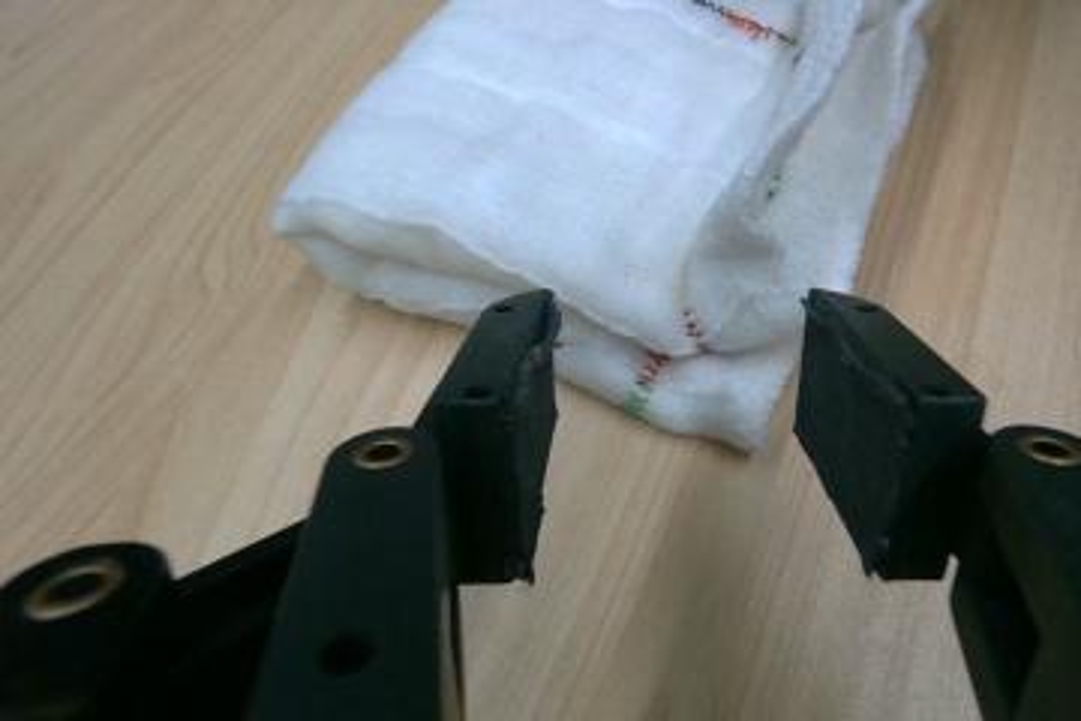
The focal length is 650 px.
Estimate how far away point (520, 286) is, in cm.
14.5
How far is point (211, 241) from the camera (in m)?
0.187
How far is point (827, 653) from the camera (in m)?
0.127
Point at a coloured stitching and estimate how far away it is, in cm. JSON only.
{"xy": [761, 34], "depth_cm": 18.1}
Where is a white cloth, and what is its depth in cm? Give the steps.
Position in the image: (611, 151)
Opposite edges: (408, 43), (859, 242)
Size in the image = sqrt((859 - 408)**2 + (242 - 43)**2) = 493 px
Actual size ~ 12.4 cm
Distance = focal length * actual size / size in the image = 650 * 12.4 / 493 = 16.3 cm
